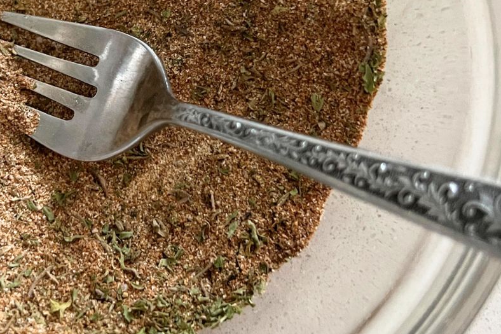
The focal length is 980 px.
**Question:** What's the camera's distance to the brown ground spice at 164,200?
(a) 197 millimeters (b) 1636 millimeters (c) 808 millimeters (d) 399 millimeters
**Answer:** (a) 197 millimeters

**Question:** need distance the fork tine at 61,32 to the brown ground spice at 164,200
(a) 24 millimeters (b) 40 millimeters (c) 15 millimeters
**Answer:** (b) 40 millimeters

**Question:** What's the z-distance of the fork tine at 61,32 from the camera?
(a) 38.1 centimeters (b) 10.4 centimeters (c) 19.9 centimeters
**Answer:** (c) 19.9 centimeters

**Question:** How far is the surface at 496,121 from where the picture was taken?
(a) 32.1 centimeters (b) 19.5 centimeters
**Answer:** (b) 19.5 centimeters

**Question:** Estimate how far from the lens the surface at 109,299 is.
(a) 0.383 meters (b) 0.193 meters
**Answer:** (b) 0.193 meters

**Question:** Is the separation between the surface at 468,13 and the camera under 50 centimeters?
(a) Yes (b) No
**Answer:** (a) Yes

